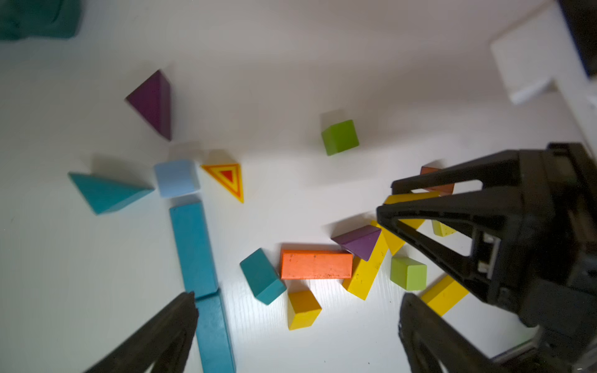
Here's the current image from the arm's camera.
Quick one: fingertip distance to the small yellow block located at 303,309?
Measured at the fingertips, my distance to the small yellow block located at 303,309 is 0.142 m.
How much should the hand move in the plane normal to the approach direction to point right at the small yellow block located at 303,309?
The alignment correction needed for the small yellow block located at 303,309 in the gripper frame is 0.006 m right and 0.119 m down.
